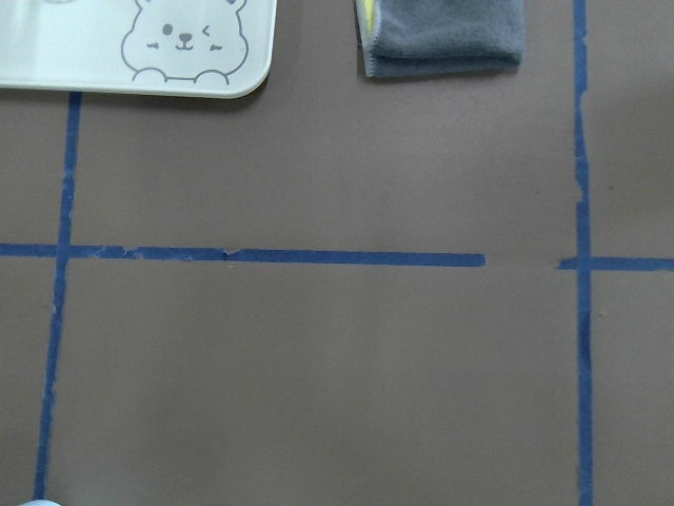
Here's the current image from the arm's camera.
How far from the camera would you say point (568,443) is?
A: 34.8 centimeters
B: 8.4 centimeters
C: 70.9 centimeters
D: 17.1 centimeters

A

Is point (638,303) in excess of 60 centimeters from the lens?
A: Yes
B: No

B

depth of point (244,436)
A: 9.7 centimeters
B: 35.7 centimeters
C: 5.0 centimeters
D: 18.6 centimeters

B

